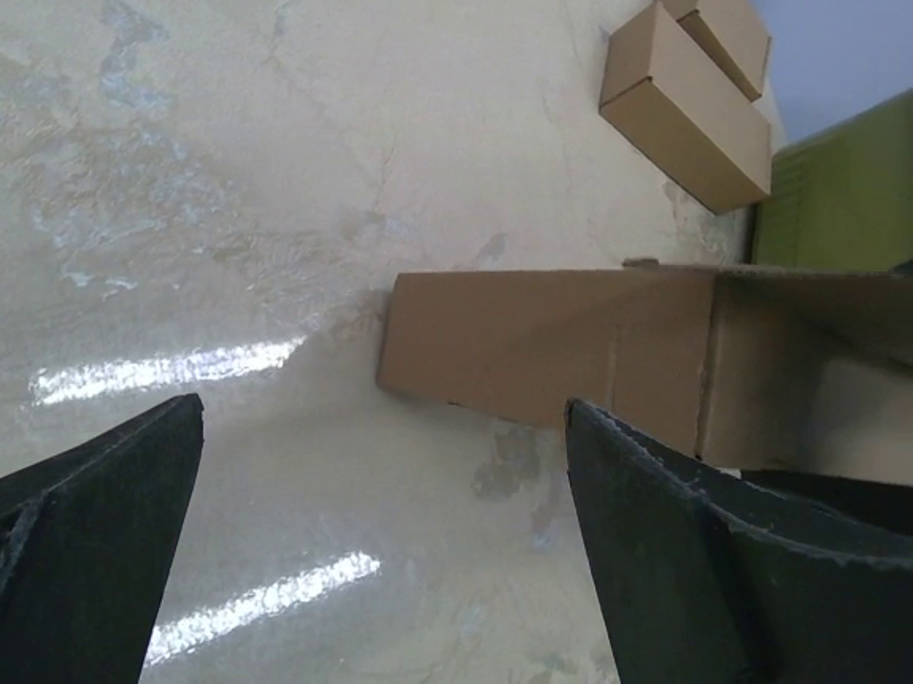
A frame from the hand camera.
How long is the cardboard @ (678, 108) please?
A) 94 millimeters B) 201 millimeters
B

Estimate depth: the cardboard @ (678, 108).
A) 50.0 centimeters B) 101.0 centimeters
A

